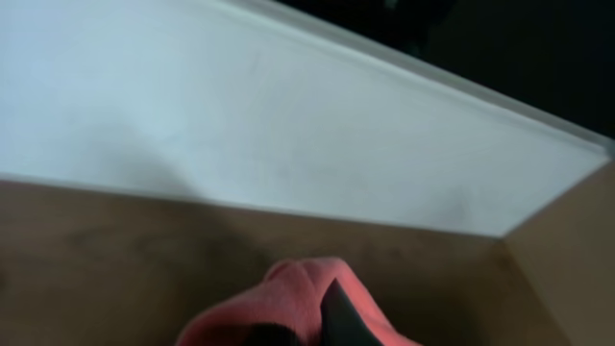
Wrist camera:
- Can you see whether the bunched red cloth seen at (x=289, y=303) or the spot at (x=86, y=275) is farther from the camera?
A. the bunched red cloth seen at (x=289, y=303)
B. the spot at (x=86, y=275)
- B
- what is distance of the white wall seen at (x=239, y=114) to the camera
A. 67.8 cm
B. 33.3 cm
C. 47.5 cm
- C
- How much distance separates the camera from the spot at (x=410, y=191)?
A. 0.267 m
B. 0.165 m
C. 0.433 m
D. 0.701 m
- D
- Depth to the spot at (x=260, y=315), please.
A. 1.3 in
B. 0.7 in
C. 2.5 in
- C
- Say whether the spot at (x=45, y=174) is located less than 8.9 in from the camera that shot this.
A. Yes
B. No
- B
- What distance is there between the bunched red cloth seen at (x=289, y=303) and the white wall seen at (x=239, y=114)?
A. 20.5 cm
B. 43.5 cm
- B
